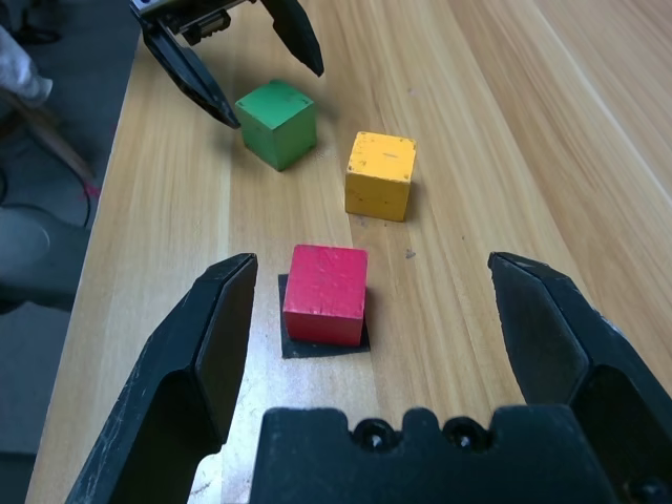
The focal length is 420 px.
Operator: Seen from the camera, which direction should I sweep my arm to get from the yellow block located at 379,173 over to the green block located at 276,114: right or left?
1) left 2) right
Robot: 1
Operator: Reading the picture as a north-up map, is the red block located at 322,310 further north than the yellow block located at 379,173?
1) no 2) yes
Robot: 1
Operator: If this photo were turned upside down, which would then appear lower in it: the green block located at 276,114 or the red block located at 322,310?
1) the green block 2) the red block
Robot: 1
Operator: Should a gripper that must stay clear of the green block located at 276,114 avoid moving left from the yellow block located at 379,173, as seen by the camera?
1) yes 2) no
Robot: 1
